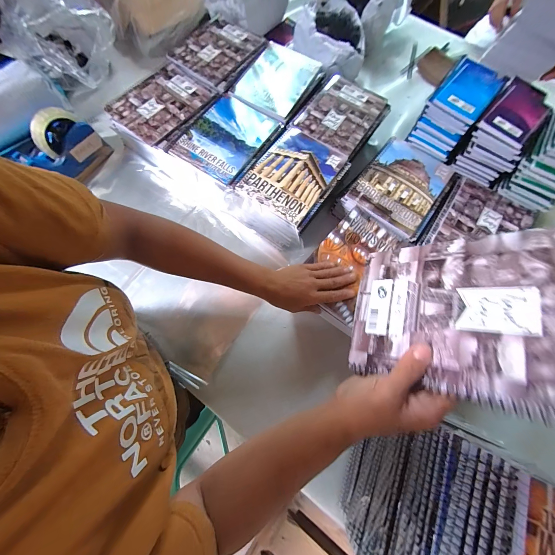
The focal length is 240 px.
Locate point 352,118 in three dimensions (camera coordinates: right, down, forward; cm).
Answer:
(16.8, -35.5, 52.7)

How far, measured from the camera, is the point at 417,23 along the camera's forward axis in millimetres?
750

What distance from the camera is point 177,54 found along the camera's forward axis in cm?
55.4

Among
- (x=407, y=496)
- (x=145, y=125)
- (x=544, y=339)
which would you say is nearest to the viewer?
(x=544, y=339)

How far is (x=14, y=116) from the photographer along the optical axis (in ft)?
1.701

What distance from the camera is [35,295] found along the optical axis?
183 mm

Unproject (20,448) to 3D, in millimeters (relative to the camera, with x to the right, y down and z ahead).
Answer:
(-149, 99, 138)

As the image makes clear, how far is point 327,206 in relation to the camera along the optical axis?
53.2 centimetres

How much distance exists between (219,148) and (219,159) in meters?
0.030

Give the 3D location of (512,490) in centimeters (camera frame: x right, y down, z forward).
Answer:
(17.0, 15.4, 17.1)

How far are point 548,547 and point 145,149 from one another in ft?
2.504

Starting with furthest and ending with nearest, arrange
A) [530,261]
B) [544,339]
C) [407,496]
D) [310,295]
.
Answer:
1. [310,295]
2. [407,496]
3. [530,261]
4. [544,339]

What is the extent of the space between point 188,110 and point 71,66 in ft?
1.045

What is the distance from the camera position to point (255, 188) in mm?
466

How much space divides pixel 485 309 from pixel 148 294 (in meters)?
0.522

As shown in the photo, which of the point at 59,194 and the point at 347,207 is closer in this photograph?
the point at 59,194

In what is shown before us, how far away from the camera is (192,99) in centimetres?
52.4

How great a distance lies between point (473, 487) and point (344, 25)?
904 millimetres

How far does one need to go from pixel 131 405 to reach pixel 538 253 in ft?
1.238

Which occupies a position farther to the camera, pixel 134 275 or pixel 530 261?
pixel 134 275

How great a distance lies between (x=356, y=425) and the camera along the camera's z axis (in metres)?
0.210

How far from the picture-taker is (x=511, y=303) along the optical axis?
18.5 cm

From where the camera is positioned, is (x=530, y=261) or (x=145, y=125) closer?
(x=530, y=261)
